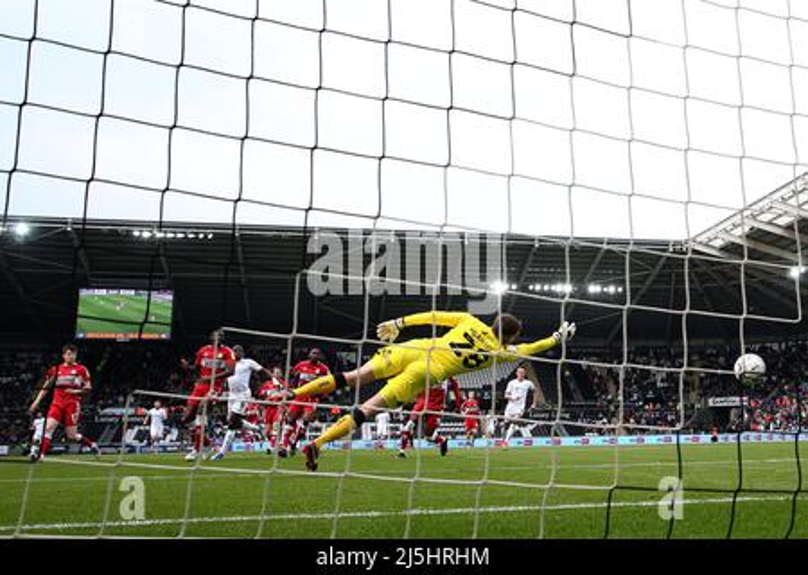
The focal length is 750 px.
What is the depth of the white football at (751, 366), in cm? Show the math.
Edges: (733, 366), (766, 366)
Physical size ≈ 32.5 cm
Size in the image = 766 - 733 = 33 px
Distance = focal length · physical size / size in the image = 750 · 32.5 / 33 = 738.6 cm
